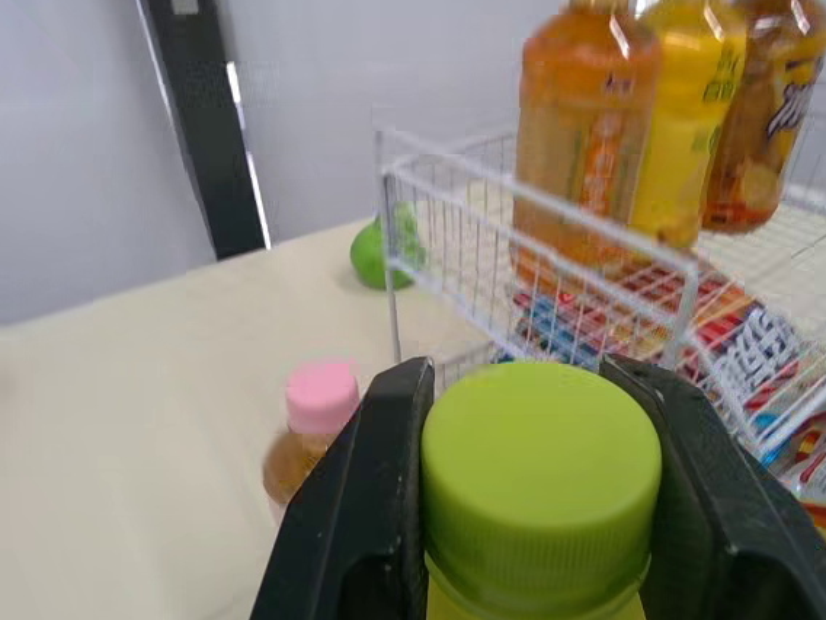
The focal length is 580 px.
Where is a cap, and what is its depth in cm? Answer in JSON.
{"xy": [541, 454], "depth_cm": 7.0}
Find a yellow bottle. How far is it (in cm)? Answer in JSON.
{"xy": [700, 29], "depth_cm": 25.1}
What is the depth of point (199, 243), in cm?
77.6
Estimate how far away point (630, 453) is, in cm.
7.0
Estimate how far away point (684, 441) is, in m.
0.069
